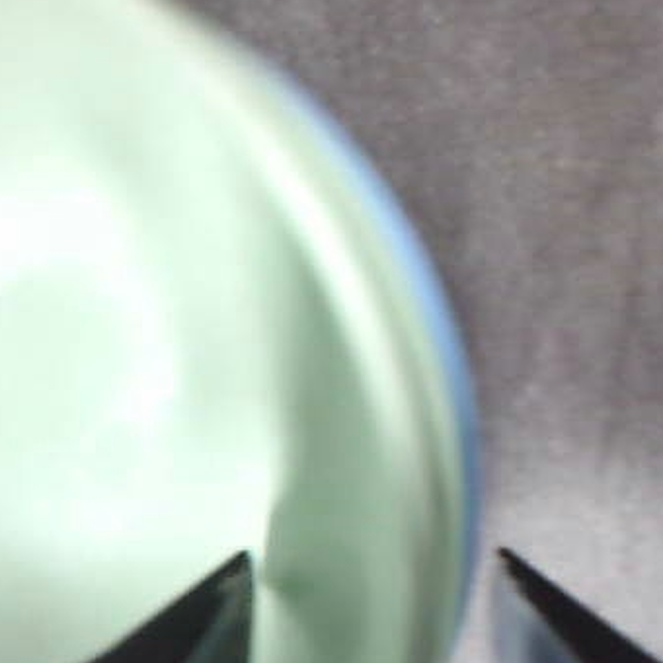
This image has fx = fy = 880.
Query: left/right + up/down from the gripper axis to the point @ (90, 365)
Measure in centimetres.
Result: Left 5.5 cm; up 1.7 cm.
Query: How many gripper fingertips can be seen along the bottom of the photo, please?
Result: Two
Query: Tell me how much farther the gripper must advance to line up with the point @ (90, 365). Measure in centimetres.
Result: ~4.7 cm.
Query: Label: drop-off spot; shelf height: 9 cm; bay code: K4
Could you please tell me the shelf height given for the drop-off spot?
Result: The shelf height given for the drop-off spot is 9 cm.
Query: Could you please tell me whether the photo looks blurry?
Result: Yes, it does
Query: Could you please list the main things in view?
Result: A round dish, a surface, gripper fingers
